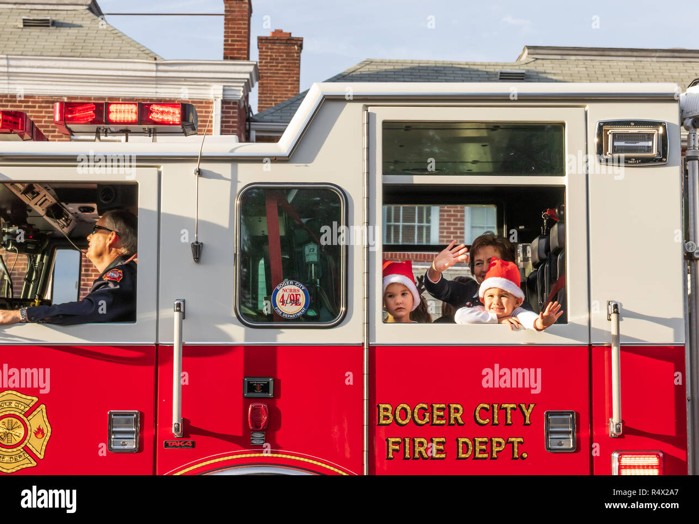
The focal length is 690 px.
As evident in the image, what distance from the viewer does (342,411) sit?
3.17m

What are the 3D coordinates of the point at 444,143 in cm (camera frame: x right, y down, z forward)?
(47, -58, 337)

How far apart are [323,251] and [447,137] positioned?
0.83 metres

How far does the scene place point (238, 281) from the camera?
324cm

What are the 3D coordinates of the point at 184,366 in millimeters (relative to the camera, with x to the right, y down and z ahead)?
(-764, 486, 3186)

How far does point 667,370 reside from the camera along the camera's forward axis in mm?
3195

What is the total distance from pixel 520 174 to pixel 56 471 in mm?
2556

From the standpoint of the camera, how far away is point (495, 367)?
10.4 feet

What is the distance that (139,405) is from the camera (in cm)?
317

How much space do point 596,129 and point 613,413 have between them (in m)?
1.33

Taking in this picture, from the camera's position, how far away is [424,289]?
15.3ft

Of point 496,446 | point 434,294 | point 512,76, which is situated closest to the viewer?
point 496,446

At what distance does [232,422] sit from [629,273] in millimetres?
1982

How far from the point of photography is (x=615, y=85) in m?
3.31

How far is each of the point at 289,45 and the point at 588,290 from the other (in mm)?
14527

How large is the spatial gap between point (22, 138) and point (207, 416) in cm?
175

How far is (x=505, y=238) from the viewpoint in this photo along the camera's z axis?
4093mm

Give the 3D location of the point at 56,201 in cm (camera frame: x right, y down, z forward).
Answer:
(-165, -34, 388)

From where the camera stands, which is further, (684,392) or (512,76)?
(512,76)

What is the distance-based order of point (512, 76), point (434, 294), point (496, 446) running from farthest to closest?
1. point (512, 76)
2. point (434, 294)
3. point (496, 446)

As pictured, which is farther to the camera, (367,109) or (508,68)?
(508,68)

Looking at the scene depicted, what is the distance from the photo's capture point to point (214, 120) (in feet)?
40.1

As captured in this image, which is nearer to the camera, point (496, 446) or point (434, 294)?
point (496, 446)
